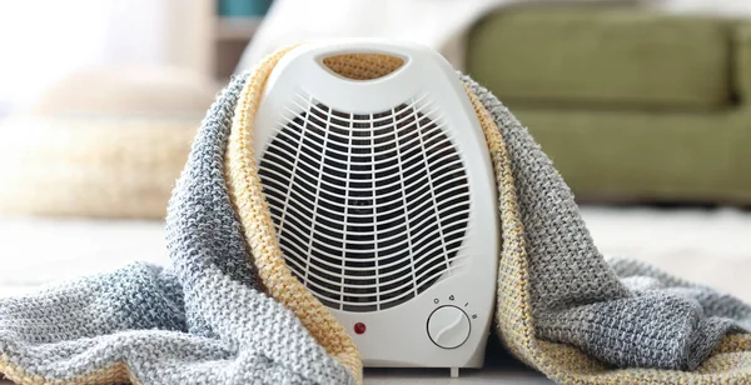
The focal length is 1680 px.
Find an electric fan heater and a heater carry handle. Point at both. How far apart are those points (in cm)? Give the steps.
Electric fan heater: pixel (384, 198), depth ≈ 128.4 cm
Heater carry handle: pixel (372, 88), depth ≈ 128.3 cm
Offset across the image ≈ 8.5 cm
Depth offset = 128.4 - 128.3 = 0.1 cm
Total distance = √(offset across the image² + depth offset²) = √(8.5² + 0.1²) = 8.5 cm
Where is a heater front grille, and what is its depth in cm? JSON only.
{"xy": [367, 201], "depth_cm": 128.3}
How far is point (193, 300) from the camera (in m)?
1.243
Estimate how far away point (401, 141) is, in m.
1.289
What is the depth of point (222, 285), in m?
1.226
